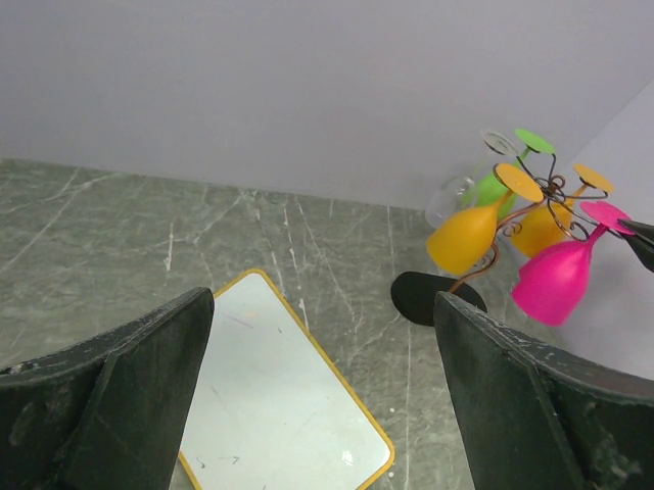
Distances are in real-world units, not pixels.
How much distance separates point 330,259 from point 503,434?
711 mm

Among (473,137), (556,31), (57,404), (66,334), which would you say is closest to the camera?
(57,404)

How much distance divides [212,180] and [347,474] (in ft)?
1.95

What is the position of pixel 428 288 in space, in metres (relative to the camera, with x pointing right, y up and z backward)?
(0.211, -0.084, -0.824)

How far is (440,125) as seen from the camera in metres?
0.82

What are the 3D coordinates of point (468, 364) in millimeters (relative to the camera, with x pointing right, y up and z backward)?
(40, -33, -111)

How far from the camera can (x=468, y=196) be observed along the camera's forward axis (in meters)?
0.66

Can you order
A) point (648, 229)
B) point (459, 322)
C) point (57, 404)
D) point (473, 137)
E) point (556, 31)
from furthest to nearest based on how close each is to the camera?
point (473, 137)
point (556, 31)
point (648, 229)
point (459, 322)
point (57, 404)

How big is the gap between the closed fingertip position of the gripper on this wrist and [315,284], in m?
0.60

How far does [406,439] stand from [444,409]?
9.7 cm

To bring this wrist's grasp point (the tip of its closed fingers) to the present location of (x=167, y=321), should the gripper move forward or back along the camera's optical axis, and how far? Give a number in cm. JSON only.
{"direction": "back", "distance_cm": 4.1}

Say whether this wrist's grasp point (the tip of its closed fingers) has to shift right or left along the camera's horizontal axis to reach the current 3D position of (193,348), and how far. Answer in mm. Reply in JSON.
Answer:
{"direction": "left", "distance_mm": 44}

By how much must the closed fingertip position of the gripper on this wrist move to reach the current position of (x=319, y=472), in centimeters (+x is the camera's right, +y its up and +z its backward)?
(-0.9, -23.7, -30.2)

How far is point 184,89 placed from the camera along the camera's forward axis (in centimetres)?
64.9

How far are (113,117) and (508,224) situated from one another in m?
0.70

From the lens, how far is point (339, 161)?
2.765 ft

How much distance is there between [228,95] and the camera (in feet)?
2.21

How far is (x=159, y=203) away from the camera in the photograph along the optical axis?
0.74 m

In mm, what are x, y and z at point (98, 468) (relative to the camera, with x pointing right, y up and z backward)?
(-44, -43, -77)

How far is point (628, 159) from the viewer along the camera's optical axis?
83.2 centimetres

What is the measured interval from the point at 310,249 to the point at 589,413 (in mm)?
741

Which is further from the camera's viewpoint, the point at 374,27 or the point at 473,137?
the point at 473,137

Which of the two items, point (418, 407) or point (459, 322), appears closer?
point (459, 322)

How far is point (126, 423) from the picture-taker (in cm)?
8.7

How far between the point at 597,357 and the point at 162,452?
1000mm

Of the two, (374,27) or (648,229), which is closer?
(648,229)

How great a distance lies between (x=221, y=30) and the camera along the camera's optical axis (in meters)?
0.59
